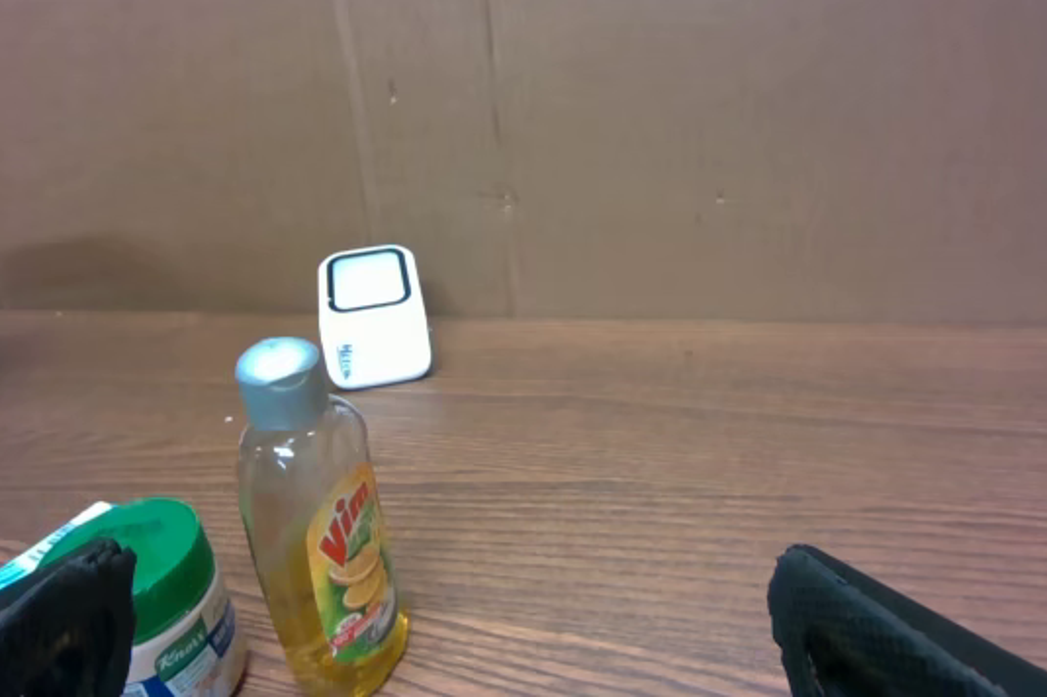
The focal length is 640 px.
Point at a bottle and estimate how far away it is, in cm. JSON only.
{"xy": [310, 510], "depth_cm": 23.9}
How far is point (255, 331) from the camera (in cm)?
69.5
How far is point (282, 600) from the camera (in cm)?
25.7
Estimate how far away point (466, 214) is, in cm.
63.0
